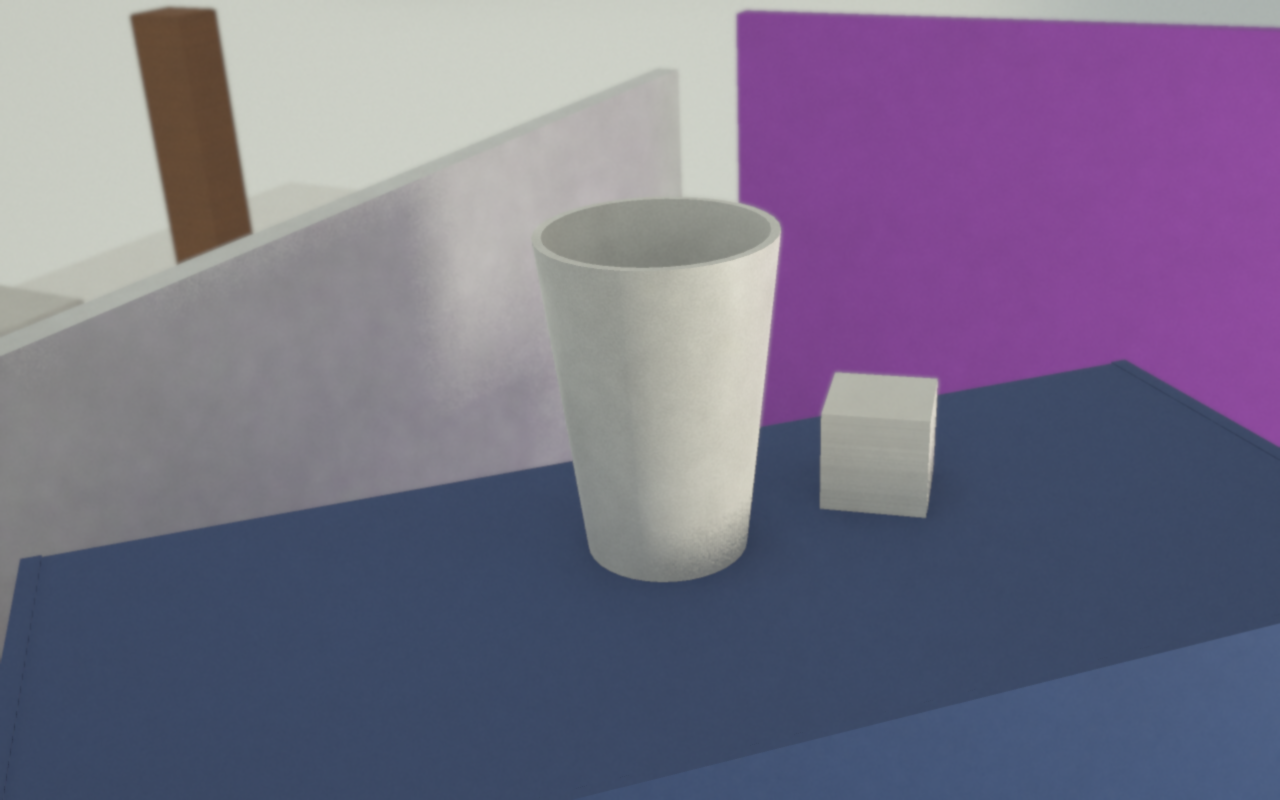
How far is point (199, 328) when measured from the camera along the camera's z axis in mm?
701

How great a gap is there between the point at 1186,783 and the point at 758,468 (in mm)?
184

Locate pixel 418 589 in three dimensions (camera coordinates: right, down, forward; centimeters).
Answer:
(-7.4, 6.3, 45.3)

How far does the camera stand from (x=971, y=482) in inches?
19.86

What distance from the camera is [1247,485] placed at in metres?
0.494

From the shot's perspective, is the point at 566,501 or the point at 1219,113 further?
the point at 1219,113

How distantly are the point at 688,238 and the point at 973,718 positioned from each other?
7.18 inches

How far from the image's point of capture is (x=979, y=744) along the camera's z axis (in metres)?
0.394

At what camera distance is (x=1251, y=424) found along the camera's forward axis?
101.1 centimetres

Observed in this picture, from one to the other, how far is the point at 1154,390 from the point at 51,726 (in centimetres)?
43.7

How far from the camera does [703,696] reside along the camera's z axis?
15.46 inches

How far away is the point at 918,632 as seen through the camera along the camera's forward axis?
0.418 metres

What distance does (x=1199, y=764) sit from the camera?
427mm

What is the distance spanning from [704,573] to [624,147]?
67.7 centimetres

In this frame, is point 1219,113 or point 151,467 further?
point 1219,113

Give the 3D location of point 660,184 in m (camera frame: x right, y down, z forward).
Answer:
(0.017, -0.181, 1.143)
